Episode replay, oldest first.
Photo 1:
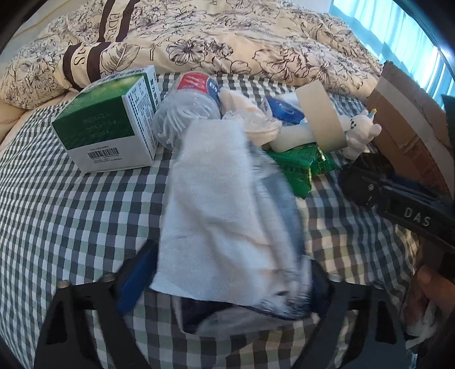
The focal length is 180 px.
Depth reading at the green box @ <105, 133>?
around 11.3 centimetres
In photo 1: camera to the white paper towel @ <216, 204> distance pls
around 7.7 centimetres
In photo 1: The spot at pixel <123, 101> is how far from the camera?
around 9.4 centimetres
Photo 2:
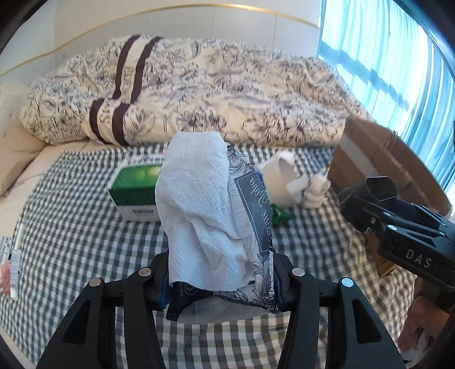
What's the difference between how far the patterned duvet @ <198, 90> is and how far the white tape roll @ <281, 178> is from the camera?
around 23.2 centimetres
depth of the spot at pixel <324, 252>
around 23.3 centimetres
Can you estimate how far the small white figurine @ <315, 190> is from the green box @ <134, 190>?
around 28.2 centimetres
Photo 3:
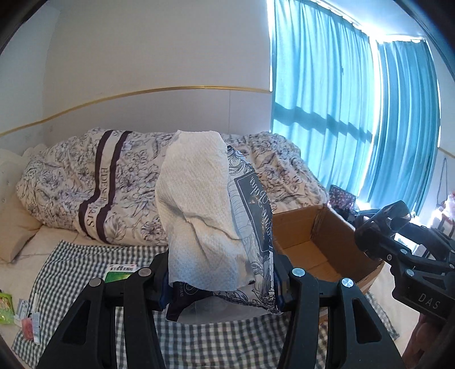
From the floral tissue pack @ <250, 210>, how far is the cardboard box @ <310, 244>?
around 53.5 centimetres
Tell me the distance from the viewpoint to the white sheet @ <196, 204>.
around 8.6 centimetres
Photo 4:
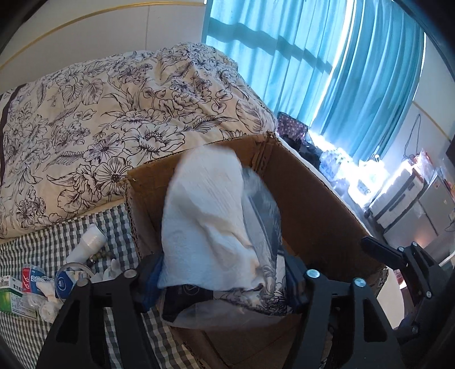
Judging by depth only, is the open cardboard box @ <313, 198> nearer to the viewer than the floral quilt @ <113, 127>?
yes
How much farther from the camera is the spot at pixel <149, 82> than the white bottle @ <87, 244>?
around 13.9 centimetres
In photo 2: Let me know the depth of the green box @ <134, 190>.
around 21.6 centimetres
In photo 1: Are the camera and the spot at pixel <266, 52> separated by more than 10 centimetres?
yes
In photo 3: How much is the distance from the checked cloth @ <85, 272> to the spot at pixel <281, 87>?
around 167.8 centimetres
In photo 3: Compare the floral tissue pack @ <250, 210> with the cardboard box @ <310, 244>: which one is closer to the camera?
the floral tissue pack
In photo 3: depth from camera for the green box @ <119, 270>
around 35.5 centimetres
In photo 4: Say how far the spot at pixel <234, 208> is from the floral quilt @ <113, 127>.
around 39.3 centimetres
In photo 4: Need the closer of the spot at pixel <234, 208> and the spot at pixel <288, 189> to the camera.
the spot at pixel <234, 208>
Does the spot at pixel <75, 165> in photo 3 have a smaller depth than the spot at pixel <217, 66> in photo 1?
no
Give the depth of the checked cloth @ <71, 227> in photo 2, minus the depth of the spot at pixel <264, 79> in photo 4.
-96.4 centimetres
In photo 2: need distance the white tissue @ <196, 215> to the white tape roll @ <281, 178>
around 18.7 centimetres
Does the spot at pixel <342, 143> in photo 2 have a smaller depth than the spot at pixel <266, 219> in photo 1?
no
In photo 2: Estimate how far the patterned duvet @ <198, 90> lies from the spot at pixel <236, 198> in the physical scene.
around 50.4 centimetres
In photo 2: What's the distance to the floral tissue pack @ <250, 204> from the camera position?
around 9.3 centimetres
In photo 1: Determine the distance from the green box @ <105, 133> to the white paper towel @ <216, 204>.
around 11.1 centimetres
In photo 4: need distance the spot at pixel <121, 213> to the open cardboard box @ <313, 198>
around 34.3 centimetres
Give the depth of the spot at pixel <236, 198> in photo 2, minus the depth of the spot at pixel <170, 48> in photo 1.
-12.7 centimetres
